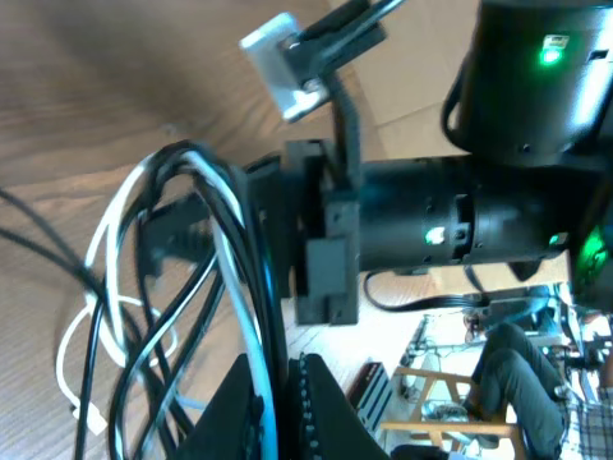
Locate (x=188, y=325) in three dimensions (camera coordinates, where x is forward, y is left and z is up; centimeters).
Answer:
(39.5, 11.5, -9.2)

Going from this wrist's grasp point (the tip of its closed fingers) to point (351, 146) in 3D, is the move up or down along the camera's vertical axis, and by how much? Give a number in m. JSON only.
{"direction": "up", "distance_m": 0.067}

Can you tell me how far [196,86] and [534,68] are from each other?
411 millimetres

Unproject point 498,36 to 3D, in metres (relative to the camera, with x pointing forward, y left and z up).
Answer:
(0.158, -0.071, 0.072)

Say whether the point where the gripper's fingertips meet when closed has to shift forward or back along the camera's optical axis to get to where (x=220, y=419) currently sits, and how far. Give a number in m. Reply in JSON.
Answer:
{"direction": "back", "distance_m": 0.031}

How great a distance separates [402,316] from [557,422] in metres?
1.30

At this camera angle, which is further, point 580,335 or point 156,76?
point 580,335

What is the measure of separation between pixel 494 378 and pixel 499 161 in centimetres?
181.5

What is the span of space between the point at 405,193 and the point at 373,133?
711 millimetres

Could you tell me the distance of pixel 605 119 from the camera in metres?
0.17

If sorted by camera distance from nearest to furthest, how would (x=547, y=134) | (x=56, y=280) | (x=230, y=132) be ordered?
1. (x=547, y=134)
2. (x=56, y=280)
3. (x=230, y=132)

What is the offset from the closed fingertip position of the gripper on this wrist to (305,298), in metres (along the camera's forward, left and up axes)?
(0.086, -0.006, 0.004)

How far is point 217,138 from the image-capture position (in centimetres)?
49.9

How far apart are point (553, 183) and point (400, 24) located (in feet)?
2.30

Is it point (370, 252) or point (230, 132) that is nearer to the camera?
point (370, 252)

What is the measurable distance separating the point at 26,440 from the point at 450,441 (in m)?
2.00

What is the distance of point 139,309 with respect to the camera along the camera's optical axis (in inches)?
14.02

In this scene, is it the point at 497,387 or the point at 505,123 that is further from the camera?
the point at 497,387

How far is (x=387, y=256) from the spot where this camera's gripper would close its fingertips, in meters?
0.11

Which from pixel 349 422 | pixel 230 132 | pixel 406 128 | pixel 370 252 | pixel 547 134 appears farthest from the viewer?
pixel 406 128

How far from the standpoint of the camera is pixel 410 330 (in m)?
0.82

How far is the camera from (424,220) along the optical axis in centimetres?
19.0

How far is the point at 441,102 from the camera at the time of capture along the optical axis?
80.8cm

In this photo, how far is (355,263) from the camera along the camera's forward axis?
0.17 metres

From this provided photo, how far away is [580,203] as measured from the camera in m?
0.19

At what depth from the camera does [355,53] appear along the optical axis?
0.553ft

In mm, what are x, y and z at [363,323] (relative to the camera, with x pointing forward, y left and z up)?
(681, -91, -152)
